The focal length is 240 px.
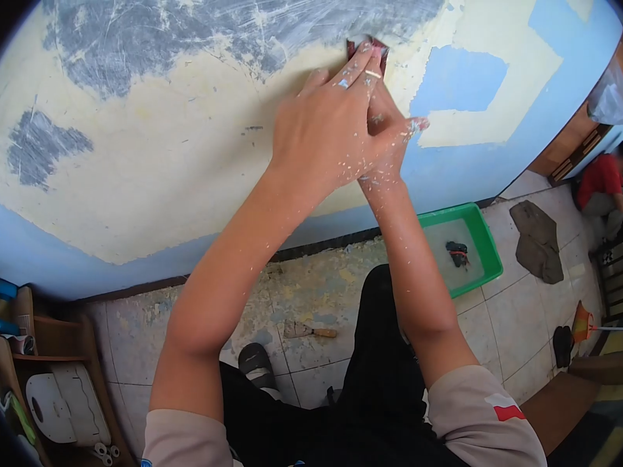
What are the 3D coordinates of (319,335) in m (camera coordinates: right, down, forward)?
(0.025, 0.334, 0.739)

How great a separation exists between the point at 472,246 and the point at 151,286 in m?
1.304

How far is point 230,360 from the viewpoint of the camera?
2.344ft

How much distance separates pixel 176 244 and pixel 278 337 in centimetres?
44.8

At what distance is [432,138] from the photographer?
0.397 meters

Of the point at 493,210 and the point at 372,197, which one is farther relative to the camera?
the point at 493,210

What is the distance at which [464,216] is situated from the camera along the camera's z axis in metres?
0.881

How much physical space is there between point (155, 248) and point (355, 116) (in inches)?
22.52

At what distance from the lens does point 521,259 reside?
2.758 ft

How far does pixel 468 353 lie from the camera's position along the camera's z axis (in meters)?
0.244

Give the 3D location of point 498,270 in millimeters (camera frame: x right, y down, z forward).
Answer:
(715, 141, 705)

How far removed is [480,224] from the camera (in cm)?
80.1

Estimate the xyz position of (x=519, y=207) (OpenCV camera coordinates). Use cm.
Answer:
(114.9, -14.7, 94.7)

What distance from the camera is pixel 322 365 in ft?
2.321

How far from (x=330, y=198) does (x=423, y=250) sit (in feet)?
0.966

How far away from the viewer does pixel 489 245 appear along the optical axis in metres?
0.757

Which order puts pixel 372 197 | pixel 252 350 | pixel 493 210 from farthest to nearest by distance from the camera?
pixel 493 210 → pixel 252 350 → pixel 372 197

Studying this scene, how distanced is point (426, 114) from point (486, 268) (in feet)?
2.525

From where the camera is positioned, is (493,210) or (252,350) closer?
(252,350)

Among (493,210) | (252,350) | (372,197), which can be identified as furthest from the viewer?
(493,210)

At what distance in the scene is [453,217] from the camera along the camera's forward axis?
89.4 centimetres

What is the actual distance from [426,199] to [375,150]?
540 mm
